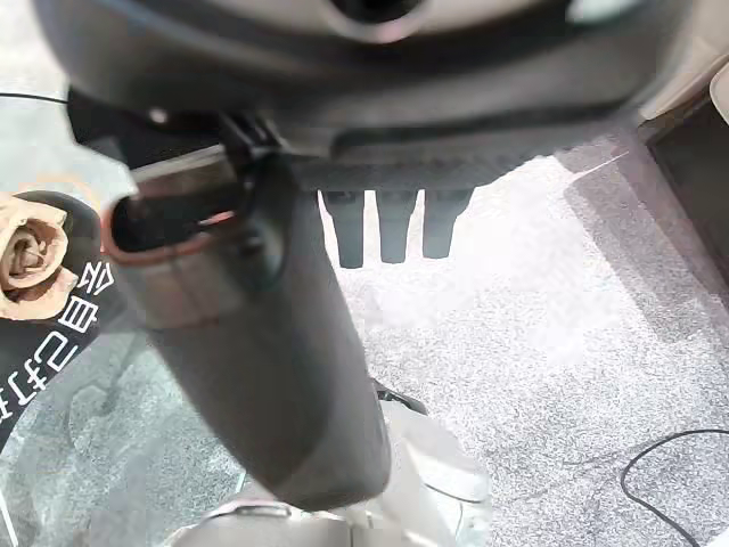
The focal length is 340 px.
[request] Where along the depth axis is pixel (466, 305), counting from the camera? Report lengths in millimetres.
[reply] 609
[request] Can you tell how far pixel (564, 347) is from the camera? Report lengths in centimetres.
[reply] 58.3
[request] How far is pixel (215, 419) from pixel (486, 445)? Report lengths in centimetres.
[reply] 55.0
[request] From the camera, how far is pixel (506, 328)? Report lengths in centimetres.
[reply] 59.4
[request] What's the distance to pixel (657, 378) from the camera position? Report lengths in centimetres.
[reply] 56.5
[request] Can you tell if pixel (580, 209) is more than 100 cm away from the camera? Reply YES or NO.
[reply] NO
